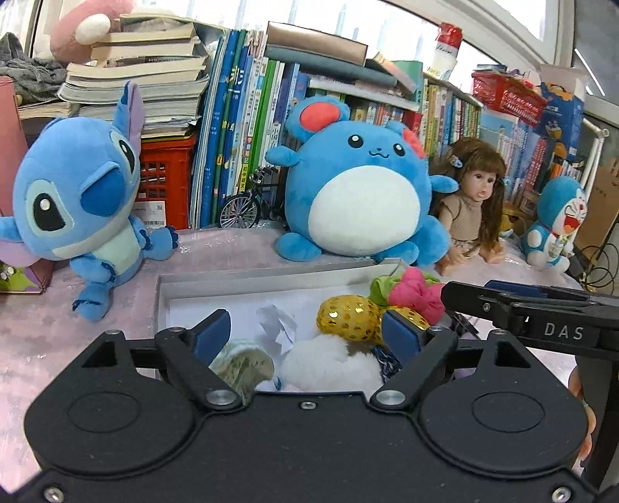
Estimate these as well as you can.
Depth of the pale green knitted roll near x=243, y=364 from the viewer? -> Around 6.4 inches.
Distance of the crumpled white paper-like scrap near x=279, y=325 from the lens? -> That's 9.2 inches.
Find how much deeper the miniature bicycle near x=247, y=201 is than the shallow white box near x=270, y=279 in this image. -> It's 4.3 inches deeper.
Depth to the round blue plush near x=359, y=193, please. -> Maybe 13.0 inches.
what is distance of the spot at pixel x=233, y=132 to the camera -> About 14.3 inches from the camera.
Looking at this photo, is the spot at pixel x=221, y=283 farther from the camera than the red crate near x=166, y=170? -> no
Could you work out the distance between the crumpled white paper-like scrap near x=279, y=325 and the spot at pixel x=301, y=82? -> About 13.2 inches apart.
